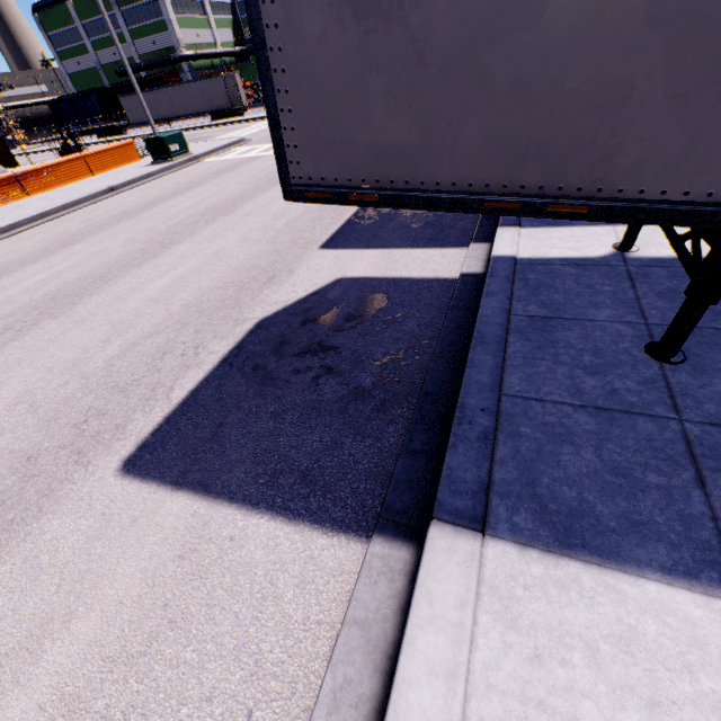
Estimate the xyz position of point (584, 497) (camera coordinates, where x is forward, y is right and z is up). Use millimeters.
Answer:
(2340, 1451, -888)

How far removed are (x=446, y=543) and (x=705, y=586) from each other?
4.35ft

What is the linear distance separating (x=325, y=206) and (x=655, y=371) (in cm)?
795

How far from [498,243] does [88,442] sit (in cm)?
575

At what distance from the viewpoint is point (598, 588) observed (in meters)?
1.96

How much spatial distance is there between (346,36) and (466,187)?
4.12 feet

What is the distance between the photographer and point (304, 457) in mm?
3238

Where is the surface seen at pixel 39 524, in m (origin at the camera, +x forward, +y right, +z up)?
(3.12, -2.77, -1.42)

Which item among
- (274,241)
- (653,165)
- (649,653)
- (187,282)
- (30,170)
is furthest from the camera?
(30,170)

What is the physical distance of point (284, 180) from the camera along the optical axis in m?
3.16

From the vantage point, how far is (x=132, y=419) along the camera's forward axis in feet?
13.1

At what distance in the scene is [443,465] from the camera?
8.72 ft

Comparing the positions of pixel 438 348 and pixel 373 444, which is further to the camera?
pixel 438 348

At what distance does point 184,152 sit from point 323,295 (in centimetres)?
1811

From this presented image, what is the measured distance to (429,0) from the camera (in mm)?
2115

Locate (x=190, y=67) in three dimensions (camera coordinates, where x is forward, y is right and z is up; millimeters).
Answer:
(50656, -23824, 41237)

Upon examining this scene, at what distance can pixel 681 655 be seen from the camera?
5.61ft

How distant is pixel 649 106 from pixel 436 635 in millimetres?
3175

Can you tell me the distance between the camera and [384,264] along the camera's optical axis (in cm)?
603

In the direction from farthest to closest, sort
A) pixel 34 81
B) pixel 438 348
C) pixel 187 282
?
pixel 34 81 → pixel 187 282 → pixel 438 348

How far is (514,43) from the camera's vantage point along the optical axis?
6.91 ft

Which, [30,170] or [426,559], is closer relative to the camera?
[426,559]
